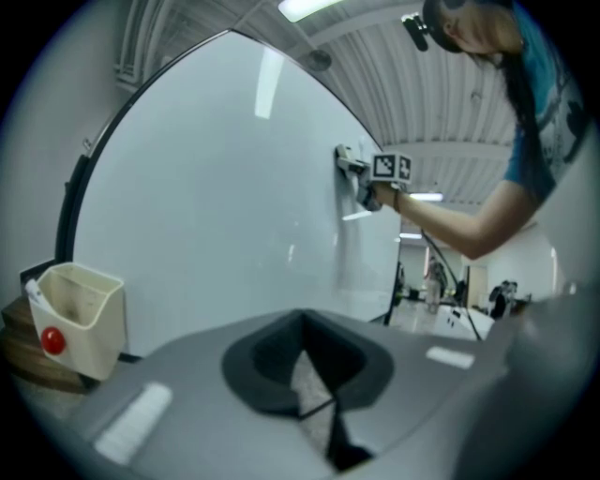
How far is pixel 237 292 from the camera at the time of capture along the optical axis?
23.8cm

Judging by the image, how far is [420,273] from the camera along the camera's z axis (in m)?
4.44

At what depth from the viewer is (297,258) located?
317 millimetres

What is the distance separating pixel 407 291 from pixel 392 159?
653.2 cm

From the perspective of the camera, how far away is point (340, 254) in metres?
0.41

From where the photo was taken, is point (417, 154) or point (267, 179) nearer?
point (267, 179)

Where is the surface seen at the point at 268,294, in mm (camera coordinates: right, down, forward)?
(-68, 113, 274)

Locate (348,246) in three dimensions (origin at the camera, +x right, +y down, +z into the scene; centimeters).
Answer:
(14.5, 2.0, 43.2)

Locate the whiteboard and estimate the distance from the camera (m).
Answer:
[205,187], 0.204 m

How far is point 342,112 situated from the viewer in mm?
441

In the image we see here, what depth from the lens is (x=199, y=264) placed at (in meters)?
0.20

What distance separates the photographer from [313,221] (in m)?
0.34

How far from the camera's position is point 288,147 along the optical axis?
0.30m

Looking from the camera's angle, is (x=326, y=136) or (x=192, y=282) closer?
(x=192, y=282)

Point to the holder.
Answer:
(81,314)

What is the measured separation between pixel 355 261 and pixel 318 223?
21.1cm

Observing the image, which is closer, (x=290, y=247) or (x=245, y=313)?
(x=245, y=313)

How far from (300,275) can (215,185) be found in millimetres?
254

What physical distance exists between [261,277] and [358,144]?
0.61 metres
